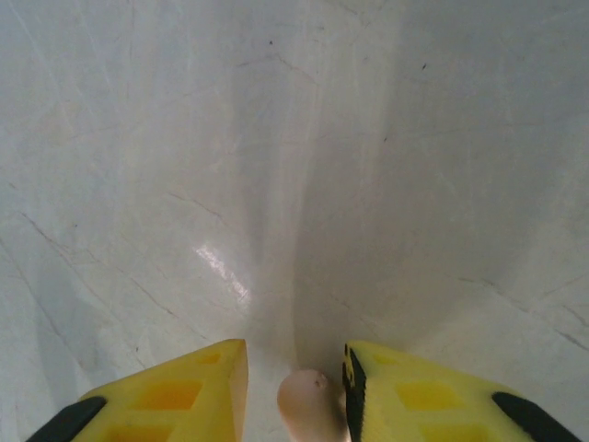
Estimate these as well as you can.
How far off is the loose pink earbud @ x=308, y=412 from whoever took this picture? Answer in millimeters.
89 mm
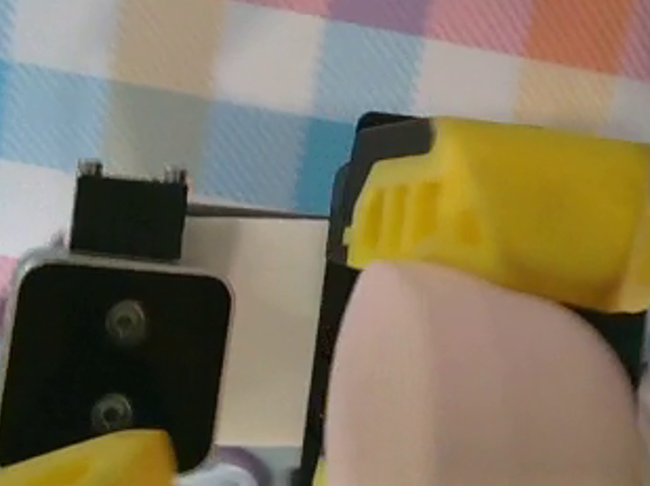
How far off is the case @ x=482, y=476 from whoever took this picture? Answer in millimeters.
77 mm
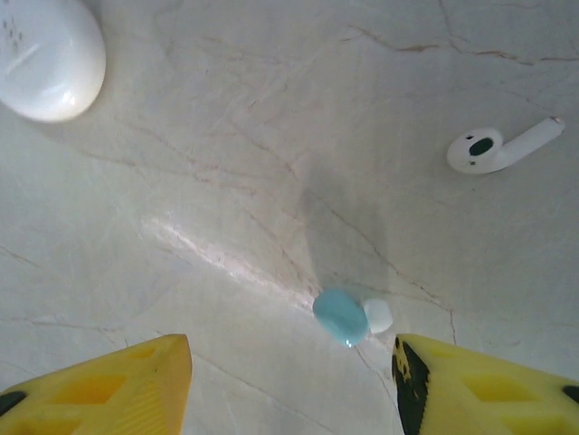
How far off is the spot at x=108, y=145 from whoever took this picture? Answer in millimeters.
147 mm
